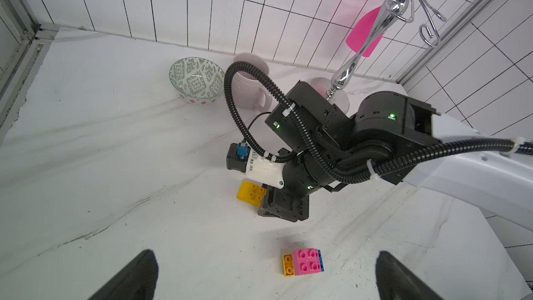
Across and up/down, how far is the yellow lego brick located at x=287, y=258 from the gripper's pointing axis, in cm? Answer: right by 3; down by 24
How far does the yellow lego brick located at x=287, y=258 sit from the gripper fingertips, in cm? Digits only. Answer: 29
